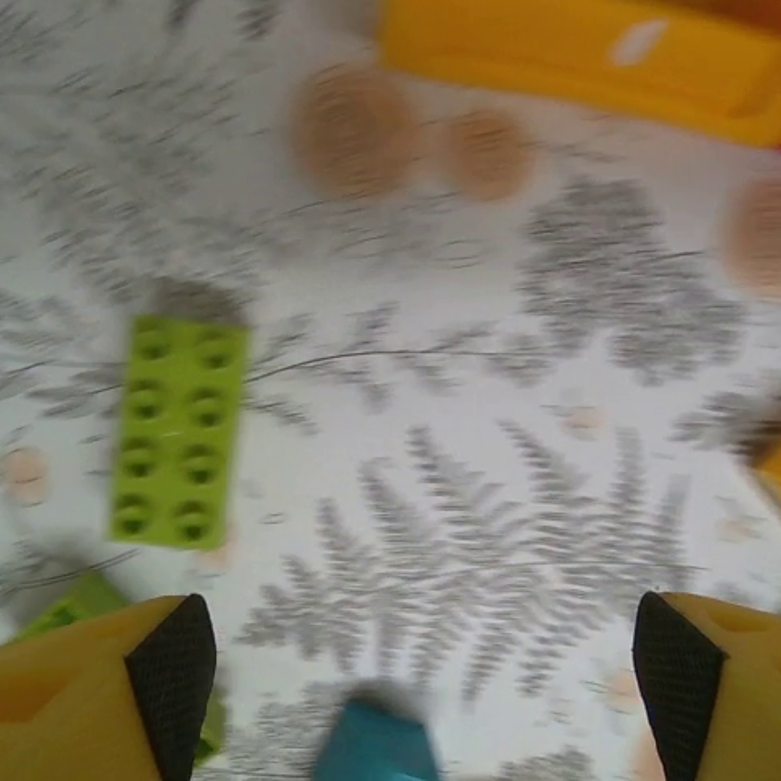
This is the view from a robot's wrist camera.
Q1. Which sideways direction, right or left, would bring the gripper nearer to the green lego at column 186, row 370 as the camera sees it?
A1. left

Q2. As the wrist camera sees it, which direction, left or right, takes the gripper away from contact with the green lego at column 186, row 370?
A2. right

